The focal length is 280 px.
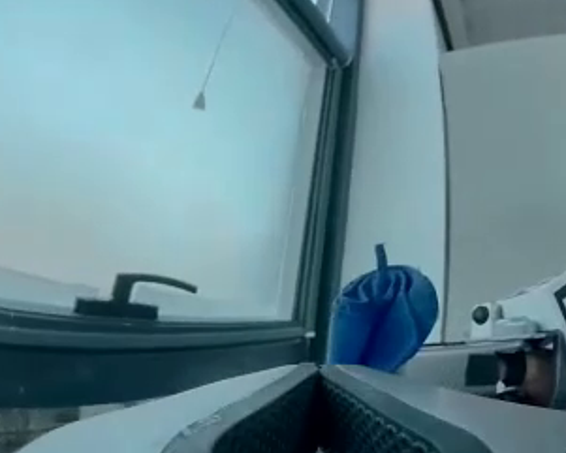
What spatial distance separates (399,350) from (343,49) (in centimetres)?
85.1

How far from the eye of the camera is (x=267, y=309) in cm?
62.1

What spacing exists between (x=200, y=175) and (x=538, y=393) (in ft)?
1.692

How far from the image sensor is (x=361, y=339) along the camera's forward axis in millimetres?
144

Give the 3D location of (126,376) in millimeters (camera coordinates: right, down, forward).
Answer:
(-212, 200, 335)

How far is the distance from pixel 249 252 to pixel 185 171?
0.685ft

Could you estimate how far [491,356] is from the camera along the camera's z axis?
14.0 cm

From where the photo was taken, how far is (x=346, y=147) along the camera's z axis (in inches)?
29.30

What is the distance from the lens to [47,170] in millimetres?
309

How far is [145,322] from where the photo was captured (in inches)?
15.19

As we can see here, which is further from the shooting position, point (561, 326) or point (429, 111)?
point (429, 111)

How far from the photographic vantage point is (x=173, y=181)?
45.1 centimetres

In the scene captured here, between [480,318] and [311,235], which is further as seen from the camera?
[311,235]

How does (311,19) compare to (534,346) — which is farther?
(311,19)

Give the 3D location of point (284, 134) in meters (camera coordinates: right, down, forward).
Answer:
(0.003, -0.219, 0.658)

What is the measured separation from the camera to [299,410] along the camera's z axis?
9.1cm

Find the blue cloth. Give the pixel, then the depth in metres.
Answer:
[384, 312], 0.144 metres

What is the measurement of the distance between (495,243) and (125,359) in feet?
2.229
